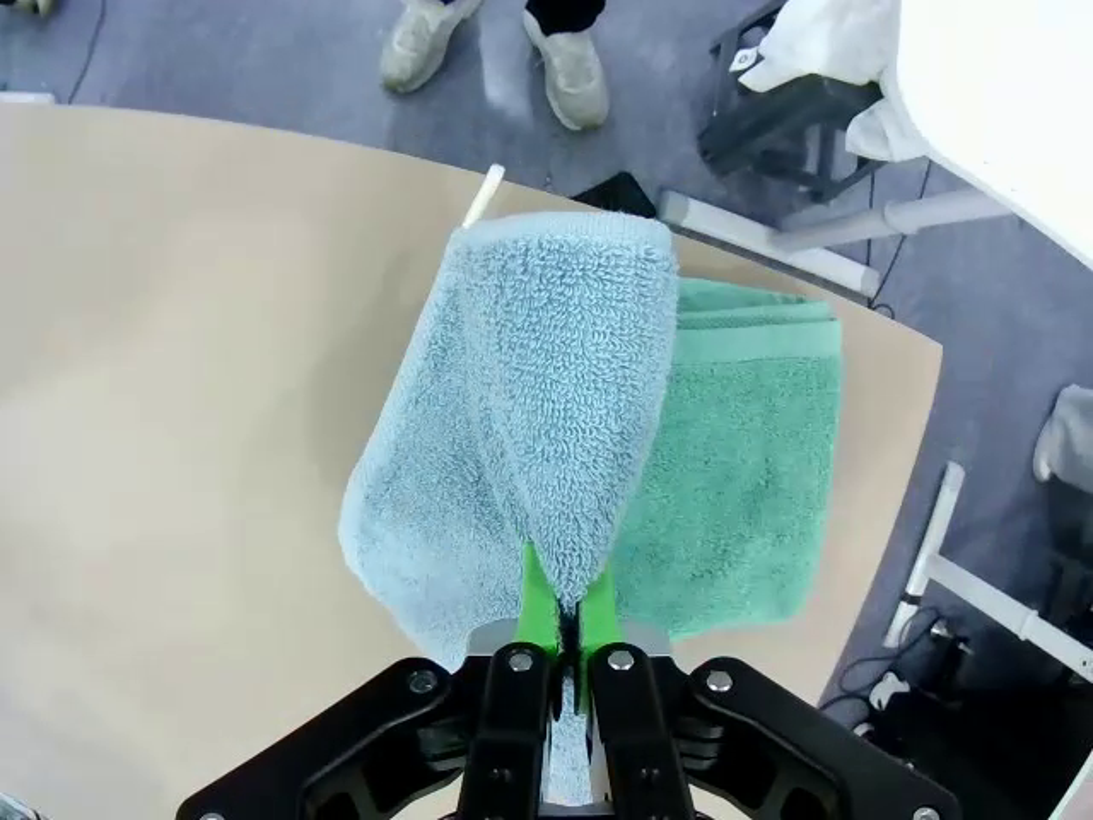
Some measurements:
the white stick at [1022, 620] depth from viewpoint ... 96 centimeters
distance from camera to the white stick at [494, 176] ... 31 centimeters
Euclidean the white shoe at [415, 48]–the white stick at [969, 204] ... 95 centimeters
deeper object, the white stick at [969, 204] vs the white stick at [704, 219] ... The white stick at [704, 219]
